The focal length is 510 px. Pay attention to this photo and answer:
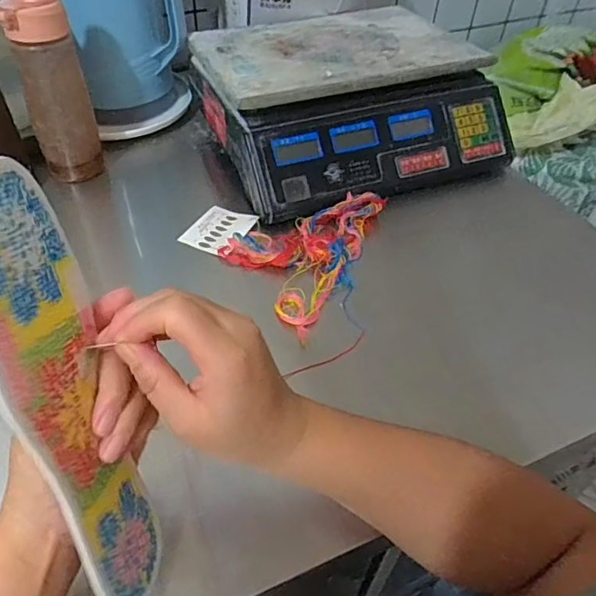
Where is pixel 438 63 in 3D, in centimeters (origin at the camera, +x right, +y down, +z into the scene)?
(16.7, -28.0, 61.1)

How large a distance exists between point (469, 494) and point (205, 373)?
0.18m

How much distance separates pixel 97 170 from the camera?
2.061 ft

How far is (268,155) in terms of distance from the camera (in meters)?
0.56

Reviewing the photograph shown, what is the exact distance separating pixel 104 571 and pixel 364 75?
1.783 feet

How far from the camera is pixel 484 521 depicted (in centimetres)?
31.3

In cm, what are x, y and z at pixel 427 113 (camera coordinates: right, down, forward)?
(15.5, -22.1, 61.4)

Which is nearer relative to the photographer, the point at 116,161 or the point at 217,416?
the point at 217,416

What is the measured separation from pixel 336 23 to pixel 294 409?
612 millimetres

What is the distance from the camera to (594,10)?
1.07 m

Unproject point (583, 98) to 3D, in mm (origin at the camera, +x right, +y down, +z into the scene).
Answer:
(527, -370, 962)

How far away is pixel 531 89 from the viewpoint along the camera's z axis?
3.371 feet

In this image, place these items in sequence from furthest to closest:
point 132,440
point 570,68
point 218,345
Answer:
point 570,68 > point 132,440 > point 218,345

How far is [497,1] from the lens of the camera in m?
1.02

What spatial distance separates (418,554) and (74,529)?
202 mm

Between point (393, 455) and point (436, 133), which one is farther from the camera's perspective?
point (436, 133)

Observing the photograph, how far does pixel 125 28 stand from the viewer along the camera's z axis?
24.62 inches

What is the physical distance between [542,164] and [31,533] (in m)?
1.12

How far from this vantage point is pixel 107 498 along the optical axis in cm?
27.9

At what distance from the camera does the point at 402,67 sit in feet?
1.98

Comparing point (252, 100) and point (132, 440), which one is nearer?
point (132, 440)

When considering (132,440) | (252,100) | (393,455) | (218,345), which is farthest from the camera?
(252,100)

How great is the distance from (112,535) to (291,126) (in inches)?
17.04
